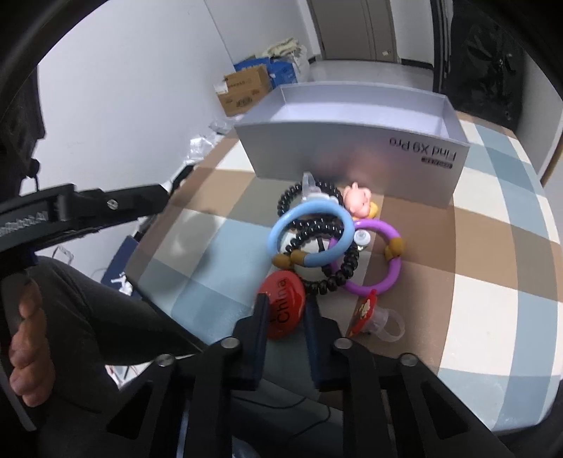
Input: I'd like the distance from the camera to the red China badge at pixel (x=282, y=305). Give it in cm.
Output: 10.9 centimeters
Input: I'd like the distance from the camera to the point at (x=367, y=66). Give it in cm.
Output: 140.5 centimeters
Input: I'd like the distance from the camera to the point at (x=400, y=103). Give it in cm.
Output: 15.9 centimeters
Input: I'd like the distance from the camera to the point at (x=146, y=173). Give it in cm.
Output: 76.6 centimeters
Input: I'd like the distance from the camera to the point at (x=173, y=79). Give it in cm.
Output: 67.4 centimeters
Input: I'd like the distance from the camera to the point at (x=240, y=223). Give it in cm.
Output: 17.3 centimeters
